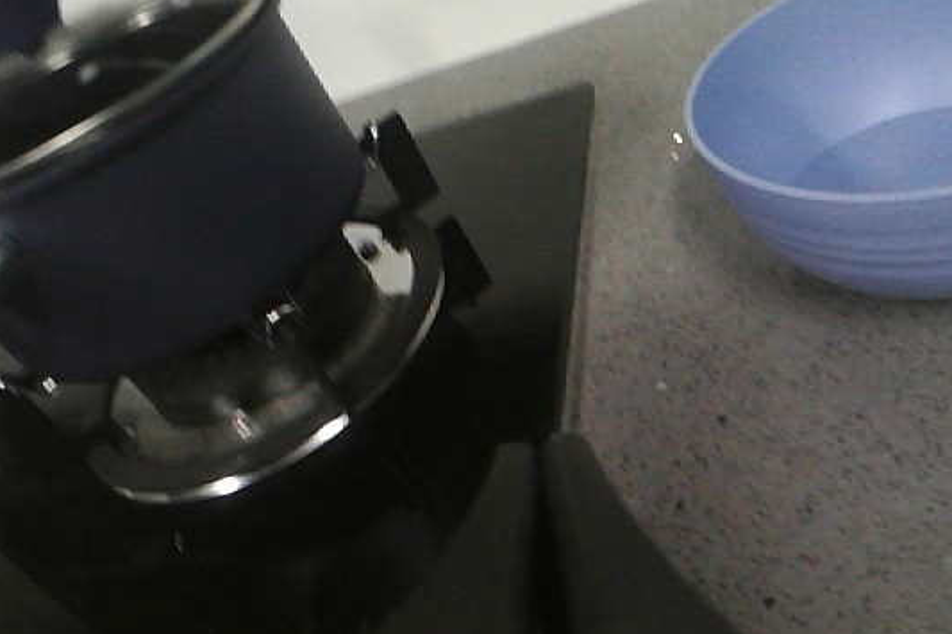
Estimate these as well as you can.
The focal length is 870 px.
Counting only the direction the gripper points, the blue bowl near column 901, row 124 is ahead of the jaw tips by 9.5in.
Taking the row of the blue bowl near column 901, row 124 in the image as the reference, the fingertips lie below it.
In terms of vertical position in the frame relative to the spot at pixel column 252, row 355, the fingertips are further down.
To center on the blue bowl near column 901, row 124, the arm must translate right.
